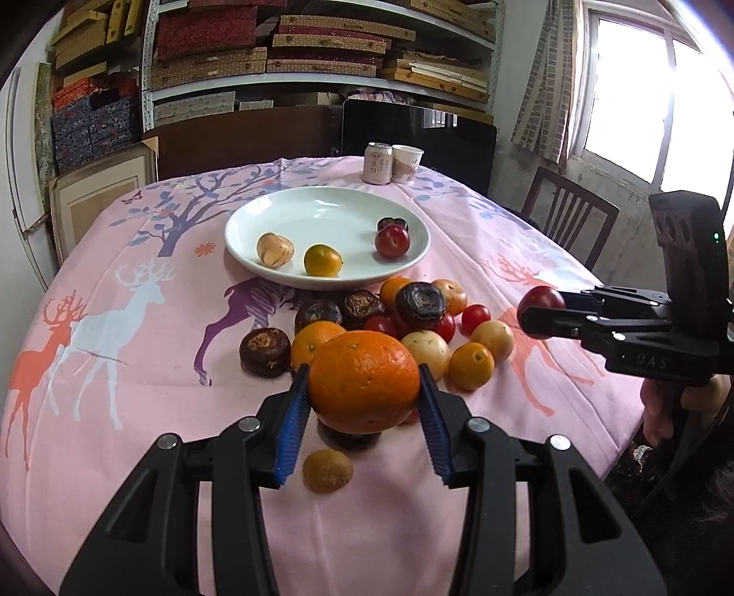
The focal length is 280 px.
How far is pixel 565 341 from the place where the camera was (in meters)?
0.258

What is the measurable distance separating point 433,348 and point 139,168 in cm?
134.3

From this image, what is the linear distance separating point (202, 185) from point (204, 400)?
0.537 m

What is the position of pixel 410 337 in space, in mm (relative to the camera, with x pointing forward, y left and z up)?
(213, -36, -27)

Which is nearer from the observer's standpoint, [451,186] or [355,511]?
[355,511]

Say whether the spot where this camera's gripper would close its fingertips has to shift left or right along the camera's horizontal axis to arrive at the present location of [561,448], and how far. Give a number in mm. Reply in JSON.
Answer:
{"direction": "right", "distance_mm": 57}

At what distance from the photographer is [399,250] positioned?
0.319m

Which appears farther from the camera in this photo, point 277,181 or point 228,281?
point 277,181

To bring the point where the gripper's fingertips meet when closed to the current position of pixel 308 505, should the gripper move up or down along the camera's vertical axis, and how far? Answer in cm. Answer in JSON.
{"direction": "down", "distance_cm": 8.6}

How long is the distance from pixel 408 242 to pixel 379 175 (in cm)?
33.1

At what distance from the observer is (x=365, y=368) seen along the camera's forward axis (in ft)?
0.314

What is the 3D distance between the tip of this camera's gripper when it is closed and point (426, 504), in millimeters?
97

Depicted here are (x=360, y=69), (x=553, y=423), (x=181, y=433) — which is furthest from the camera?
(x=360, y=69)

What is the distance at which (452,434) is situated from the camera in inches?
2.90

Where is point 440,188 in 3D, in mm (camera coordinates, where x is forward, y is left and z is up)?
(595, -178, 260)

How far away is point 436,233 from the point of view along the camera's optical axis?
1.381 feet

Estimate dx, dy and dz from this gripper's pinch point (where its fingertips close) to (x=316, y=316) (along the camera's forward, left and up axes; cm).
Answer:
(10.5, 3.9, 2.2)

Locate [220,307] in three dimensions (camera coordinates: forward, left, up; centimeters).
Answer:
(25.5, 14.1, -0.6)

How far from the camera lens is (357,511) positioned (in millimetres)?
133

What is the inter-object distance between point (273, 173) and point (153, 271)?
40.4 cm

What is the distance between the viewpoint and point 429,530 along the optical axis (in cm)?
12.2

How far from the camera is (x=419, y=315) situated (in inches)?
8.38

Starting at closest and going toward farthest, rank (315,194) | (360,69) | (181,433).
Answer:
(181,433), (315,194), (360,69)

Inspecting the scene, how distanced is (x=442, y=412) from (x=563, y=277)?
0.412 meters

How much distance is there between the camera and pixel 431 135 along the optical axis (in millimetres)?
1262

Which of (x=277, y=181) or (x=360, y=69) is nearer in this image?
(x=277, y=181)

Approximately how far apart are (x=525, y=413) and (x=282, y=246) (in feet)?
0.900
